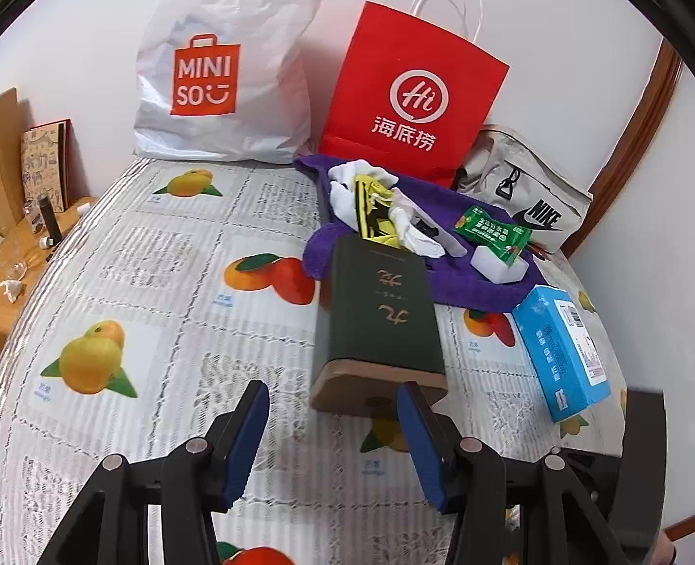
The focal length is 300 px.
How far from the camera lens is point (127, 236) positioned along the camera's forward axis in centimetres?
23.7

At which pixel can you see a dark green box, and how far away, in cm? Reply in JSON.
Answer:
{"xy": [377, 314], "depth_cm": 18.7}

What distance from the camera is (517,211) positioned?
481mm

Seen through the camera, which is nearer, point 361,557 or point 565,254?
point 361,557

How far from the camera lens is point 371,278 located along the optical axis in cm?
20.7

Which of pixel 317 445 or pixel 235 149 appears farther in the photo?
pixel 235 149

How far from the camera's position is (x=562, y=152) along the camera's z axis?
0.533 m

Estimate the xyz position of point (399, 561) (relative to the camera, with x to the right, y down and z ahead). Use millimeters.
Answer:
(39, 184, 132)

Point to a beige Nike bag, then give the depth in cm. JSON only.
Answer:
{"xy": [532, 187], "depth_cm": 45.4}

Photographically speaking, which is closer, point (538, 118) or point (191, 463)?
point (191, 463)

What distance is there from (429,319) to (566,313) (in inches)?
9.10

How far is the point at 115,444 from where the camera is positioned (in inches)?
4.94

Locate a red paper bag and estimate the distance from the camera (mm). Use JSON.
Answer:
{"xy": [411, 90], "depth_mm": 354}

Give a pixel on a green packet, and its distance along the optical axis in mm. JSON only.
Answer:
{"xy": [493, 231], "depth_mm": 374}

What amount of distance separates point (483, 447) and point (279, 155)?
398 millimetres

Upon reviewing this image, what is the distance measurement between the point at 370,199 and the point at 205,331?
0.213 meters

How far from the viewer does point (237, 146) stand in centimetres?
33.6

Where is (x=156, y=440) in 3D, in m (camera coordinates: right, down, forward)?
(-0.120, 0.097, 0.140)

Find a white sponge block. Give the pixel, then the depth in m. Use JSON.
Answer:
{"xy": [498, 265], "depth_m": 0.345}

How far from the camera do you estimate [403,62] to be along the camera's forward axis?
1.063 feet

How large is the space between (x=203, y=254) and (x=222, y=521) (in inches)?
8.70

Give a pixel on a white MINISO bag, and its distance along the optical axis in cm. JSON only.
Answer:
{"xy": [222, 71], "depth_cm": 24.8}

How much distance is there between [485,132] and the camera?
0.444 meters
